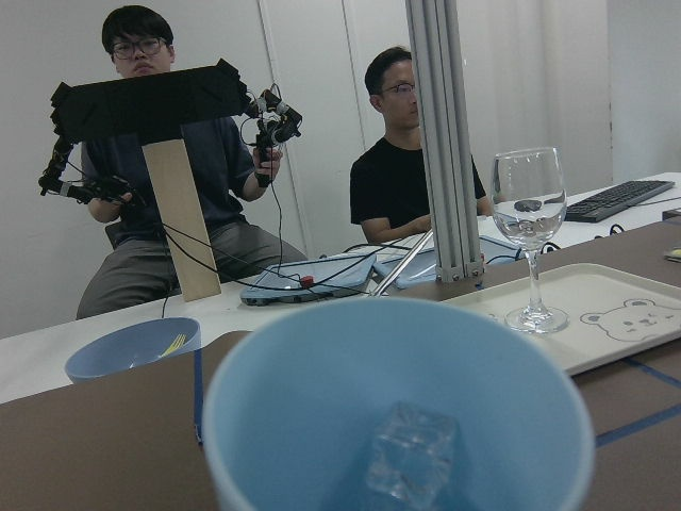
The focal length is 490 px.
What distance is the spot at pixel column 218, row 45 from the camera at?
2.31 meters.
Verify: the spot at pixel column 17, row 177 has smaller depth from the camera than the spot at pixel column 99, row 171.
No.
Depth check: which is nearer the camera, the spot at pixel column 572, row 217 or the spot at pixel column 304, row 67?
The spot at pixel column 572, row 217.
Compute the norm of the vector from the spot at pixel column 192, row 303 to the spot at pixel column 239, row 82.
0.55 meters.
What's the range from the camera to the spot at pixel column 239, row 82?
1.19 meters.
